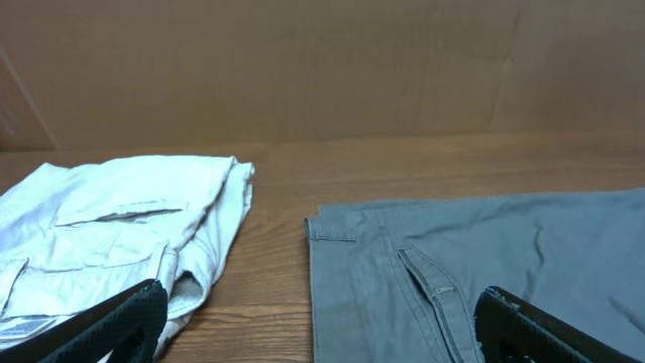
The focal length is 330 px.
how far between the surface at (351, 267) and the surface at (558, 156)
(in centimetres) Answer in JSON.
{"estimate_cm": 44.6}
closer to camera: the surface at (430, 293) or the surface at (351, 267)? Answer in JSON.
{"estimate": "surface at (430, 293)"}
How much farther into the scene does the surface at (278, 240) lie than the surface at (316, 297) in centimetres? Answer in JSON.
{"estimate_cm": 8.6}
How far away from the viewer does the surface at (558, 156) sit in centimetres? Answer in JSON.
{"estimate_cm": 54.1}
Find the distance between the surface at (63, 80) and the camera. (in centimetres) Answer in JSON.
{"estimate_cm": 52.8}
